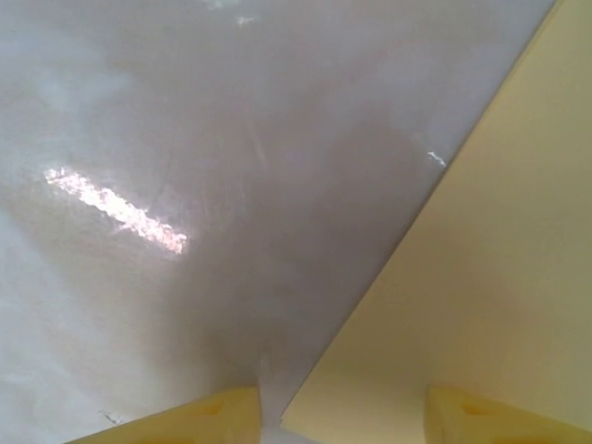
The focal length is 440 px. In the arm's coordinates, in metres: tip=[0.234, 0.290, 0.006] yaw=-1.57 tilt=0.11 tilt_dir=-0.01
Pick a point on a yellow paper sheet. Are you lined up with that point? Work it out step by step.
Yellow paper sheet: at (537, 290)
Going straight down, the gripper lands at: (344, 407)
Error right in the image ≈ 0.036 m
Error up in the image ≈ 0.028 m
Image right, in the arm's axes = (cos(yaw), sin(yaw)) = (cos(-1.57), sin(-1.57)) = (0.001, -1.000)
Image up, in the arm's axes = (-sin(yaw), cos(yaw)) = (1.000, 0.001)
Move = error right * image right + error up * image up = 0.036 * (0.001, -1.000) + 0.028 * (1.000, 0.001) = (0.028, -0.036) m
Target = tip + move = (0.234, 0.290) + (0.028, -0.036) = (0.262, 0.254) m
Distance to move = sqrt(0.028^2 + (-0.036)^2) = 0.046 m
Lined up (within 0.02 m)? 0.046 >= 0.02, so no
